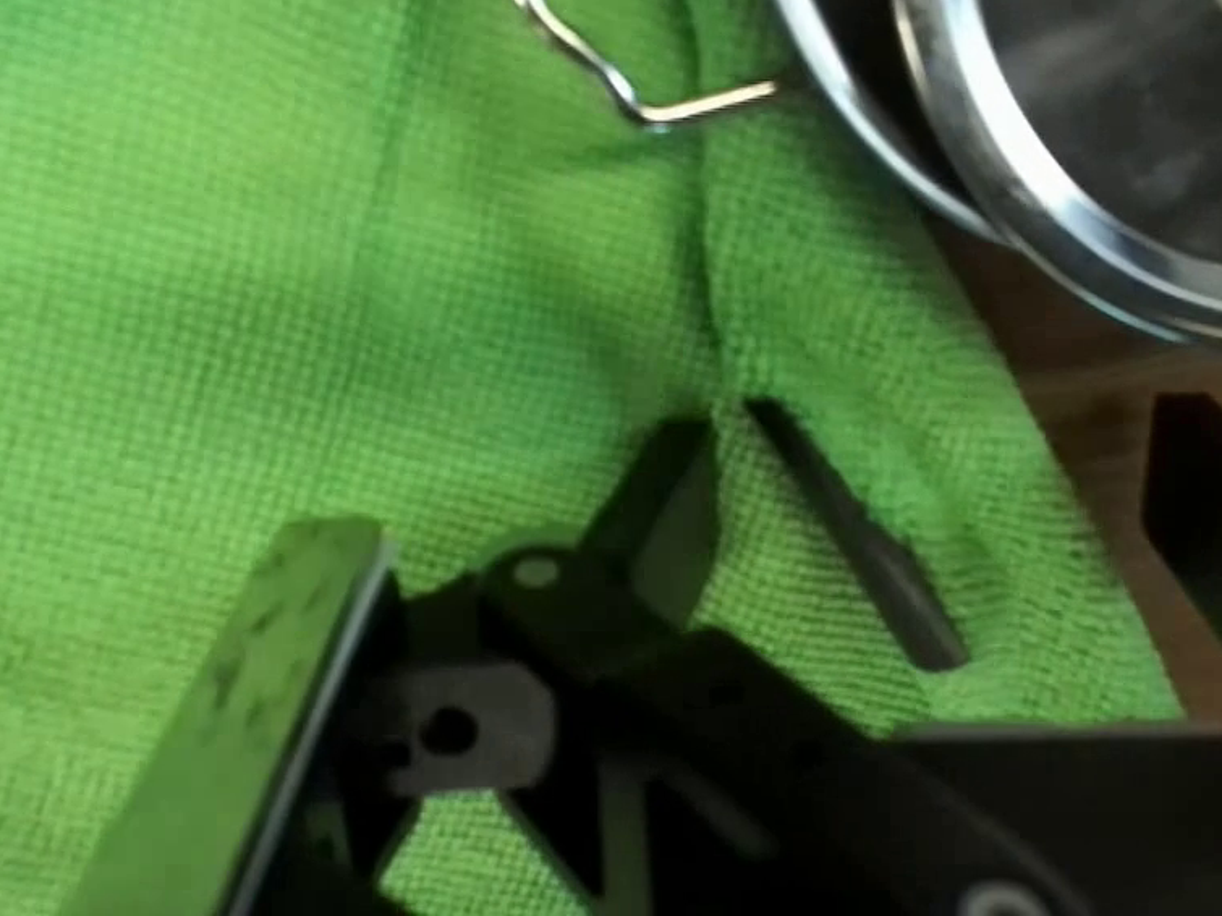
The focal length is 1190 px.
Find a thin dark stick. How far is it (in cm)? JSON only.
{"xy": [857, 536], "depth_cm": 15.1}
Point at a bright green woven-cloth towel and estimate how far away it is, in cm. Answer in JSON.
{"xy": [183, 237], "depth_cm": 13.5}
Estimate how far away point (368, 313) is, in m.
0.140
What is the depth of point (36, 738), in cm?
14.6
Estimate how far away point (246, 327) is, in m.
0.138
